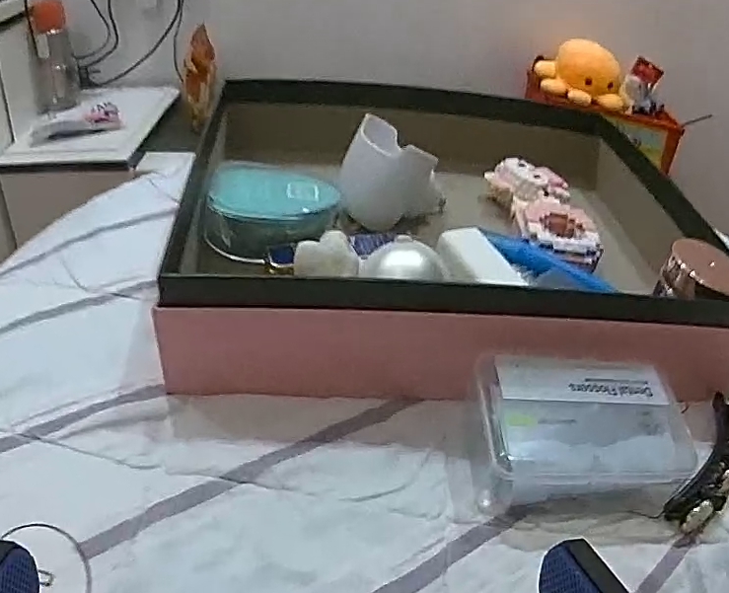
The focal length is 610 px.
How far away does the spot at (456, 28) sit from the point where this was shot?
~1.27m
What's the depth of the spot at (311, 103) in this frame?
~0.41m
Between the spot at (604, 382) and the spot at (311, 103), how far is it?
~0.28m
Need depth of the spot at (604, 382) from the camera.
~0.23m
I'm checking: the spot at (568, 36) further than 2.9m from the camera?
Nope
